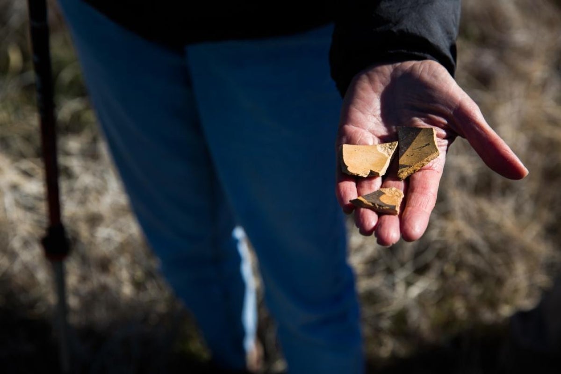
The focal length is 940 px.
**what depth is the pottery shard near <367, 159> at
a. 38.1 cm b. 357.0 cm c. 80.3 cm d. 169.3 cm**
c. 80.3 cm

